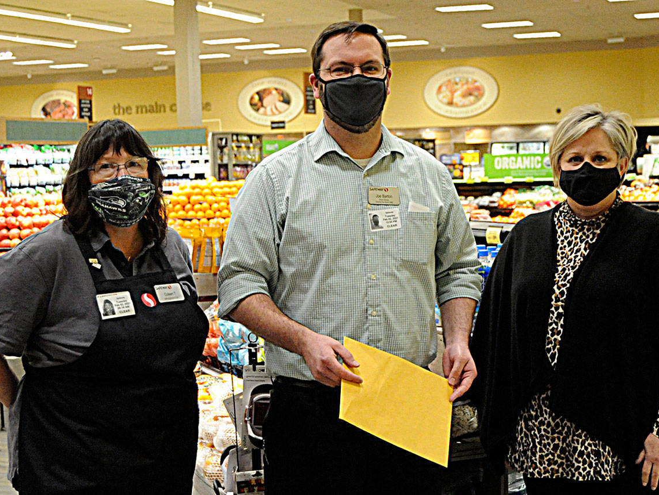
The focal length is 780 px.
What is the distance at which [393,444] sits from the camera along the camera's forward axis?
1942 millimetres

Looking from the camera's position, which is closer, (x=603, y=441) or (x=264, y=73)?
(x=603, y=441)

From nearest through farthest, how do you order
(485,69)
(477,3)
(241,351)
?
(241,351)
(477,3)
(485,69)

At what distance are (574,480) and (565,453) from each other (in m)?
0.08

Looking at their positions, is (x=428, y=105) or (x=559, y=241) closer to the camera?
(x=559, y=241)

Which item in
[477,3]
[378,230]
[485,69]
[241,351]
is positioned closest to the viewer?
[378,230]

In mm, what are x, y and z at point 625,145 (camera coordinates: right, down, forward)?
(848, -290, 2210)

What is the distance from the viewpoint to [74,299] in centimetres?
208

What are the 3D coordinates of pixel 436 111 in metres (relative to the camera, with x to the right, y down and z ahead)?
(2.69, -3.42, 19.43)

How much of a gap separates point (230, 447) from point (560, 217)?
5.20ft

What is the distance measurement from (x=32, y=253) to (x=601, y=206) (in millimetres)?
1565

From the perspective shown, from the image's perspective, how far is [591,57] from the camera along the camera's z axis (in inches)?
700

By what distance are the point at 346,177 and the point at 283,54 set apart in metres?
18.4

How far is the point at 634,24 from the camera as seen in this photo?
1534 cm

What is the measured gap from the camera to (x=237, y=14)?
14.1m

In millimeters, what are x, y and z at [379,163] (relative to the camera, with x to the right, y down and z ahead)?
(133, -224, 2070)

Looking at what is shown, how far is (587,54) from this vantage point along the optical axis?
17.8m

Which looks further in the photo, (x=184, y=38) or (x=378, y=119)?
(x=184, y=38)

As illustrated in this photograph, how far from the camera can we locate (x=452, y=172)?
52.7 feet

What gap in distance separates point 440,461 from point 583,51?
17583 mm

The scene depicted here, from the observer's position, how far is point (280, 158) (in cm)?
206

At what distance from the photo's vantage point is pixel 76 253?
2.10 metres

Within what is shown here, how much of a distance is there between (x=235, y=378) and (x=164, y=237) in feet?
5.23
